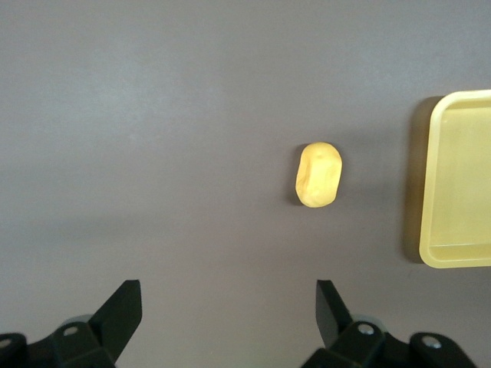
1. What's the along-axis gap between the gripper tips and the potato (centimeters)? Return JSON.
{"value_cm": 25.9}
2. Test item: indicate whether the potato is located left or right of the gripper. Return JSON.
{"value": "right"}
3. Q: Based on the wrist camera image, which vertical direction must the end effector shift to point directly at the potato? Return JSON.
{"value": "up"}
